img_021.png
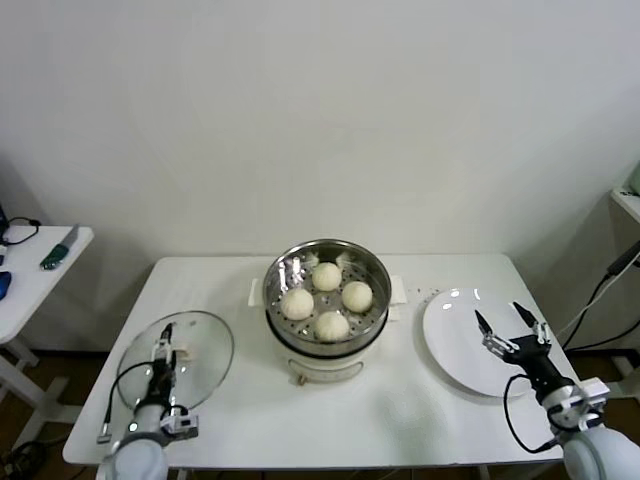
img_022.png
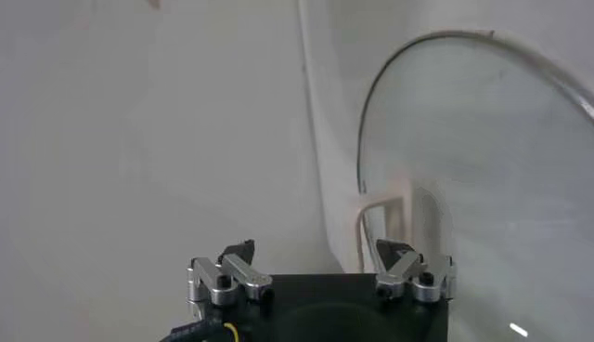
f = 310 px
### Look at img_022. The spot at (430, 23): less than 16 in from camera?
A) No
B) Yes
B)

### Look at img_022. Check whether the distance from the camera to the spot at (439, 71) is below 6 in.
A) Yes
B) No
B)

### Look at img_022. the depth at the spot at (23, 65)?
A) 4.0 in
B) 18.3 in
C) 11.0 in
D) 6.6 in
B)

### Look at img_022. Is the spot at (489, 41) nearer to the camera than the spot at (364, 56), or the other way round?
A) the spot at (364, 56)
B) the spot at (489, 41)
B)

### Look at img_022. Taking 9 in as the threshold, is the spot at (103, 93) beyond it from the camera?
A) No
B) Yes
B)

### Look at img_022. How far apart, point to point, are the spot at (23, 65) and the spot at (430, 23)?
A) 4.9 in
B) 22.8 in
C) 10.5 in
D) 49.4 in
B)

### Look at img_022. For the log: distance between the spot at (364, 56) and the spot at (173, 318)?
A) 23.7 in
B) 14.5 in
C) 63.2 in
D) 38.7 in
A)

